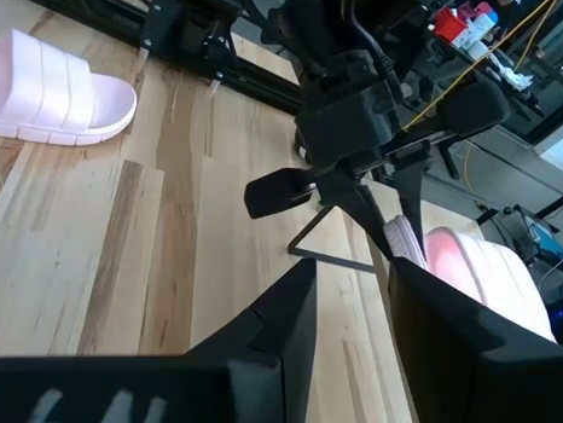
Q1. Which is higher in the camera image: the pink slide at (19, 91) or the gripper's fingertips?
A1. the pink slide at (19, 91)

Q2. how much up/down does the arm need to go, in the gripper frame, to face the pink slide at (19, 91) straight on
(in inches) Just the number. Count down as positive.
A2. -1.2

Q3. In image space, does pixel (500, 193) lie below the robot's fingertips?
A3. no

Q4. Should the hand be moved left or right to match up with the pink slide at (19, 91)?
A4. left

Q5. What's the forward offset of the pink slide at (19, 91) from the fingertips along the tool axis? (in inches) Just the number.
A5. 10.3

